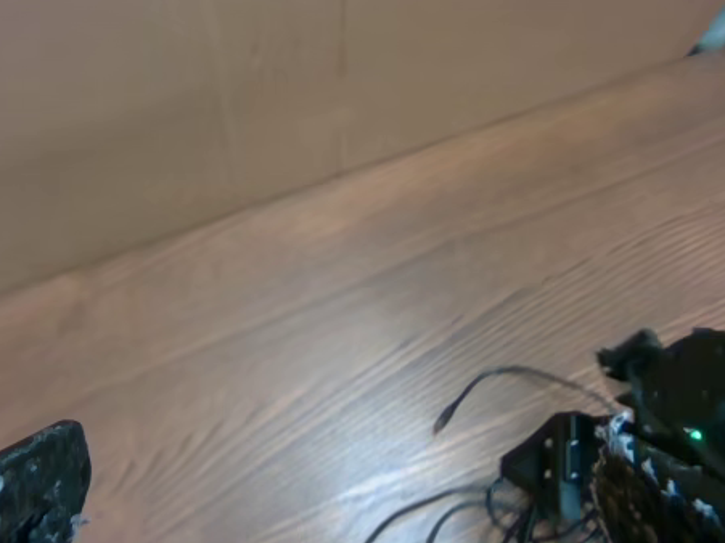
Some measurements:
For the log: distance between the spot at pixel [420, 489] and the spot at pixel [389, 179] in metres?
0.411
Figure out whether the spot at pixel [671, 119] or the spot at pixel [232, 198] is nearer the camera.
spot at pixel [232, 198]
What's the range from the camera to the spot at pixel [111, 240] in metres?
0.635
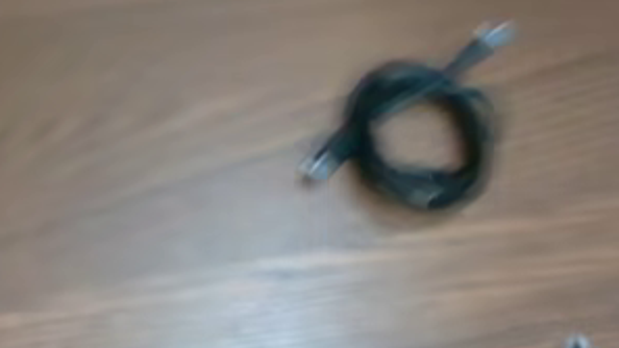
For the log: distance between the spot at pixel [90, 278] and the spot at pixel [405, 128] in metres?
0.245
Figure out whether the spot at pixel [405, 128] or the spot at pixel [149, 253] is nearer the camera.
spot at pixel [149, 253]
What's the range from the camera to the spot at pixel [48, 334] in metres?
0.396
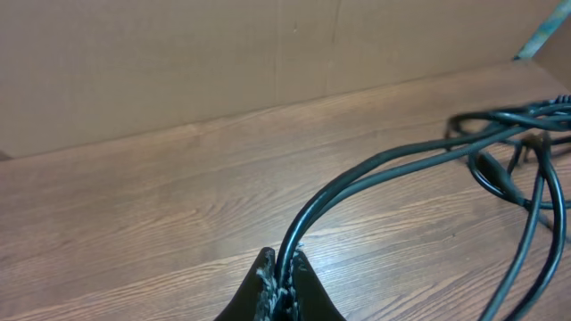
For the log: distance between the spot at pixel [426, 265] and the spot at pixel [64, 283] in metres?
0.705
Figure out whether the spot at pixel [64, 283] or the spot at pixel [154, 124] is nearer the camera.
spot at pixel [64, 283]
What's the range from the camera to the spot at pixel [481, 264] in metres?
0.583
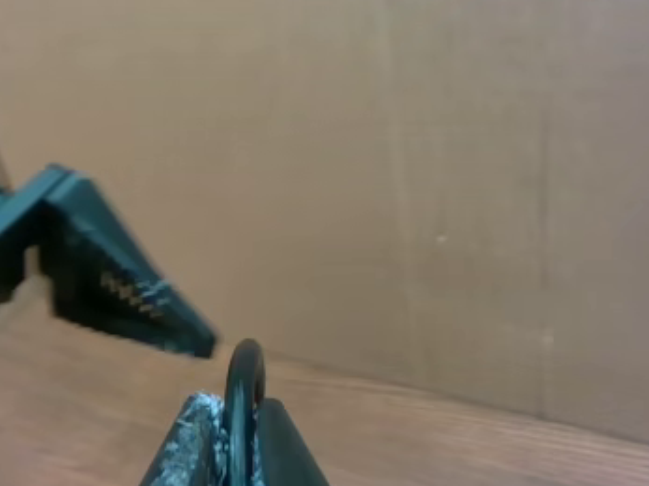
For the log: distance between the spot at pixel [642, 455] and the spot at pixel [640, 232] in metres?
0.249
Figure out whether the spot at pixel [305, 292] or the spot at pixel [642, 455] is nearer the camera.
spot at pixel [642, 455]
What's the range from the camera to the spot at pixel [371, 432] in metres?
0.733
